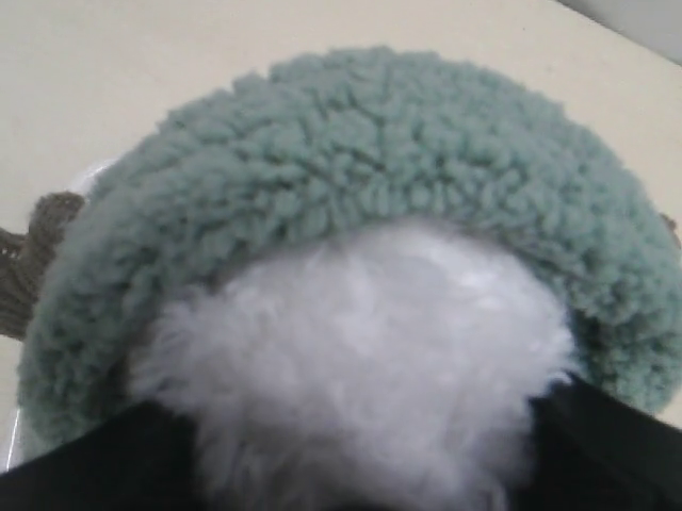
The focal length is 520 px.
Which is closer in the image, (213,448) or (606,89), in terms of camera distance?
(213,448)

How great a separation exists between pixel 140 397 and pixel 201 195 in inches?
1.13

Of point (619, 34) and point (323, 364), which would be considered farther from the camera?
point (619, 34)

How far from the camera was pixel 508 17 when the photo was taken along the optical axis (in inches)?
13.20

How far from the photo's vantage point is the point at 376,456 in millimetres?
61

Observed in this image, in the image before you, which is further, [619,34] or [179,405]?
[619,34]

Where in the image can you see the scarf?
[362,171]

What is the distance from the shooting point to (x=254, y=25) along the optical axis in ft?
1.032

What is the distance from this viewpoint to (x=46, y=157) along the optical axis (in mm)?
285

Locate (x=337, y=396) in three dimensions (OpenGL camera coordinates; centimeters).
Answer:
(0.0, -1.9, -6.2)

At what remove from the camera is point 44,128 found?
11.35 inches

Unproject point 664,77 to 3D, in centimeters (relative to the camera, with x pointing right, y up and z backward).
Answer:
(20.5, 9.9, -33.5)

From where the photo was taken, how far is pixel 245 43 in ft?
1.021

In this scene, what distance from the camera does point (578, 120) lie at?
0.321 metres

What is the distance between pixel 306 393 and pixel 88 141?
271mm

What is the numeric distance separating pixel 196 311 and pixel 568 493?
0.047 metres

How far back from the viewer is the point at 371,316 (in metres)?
0.065
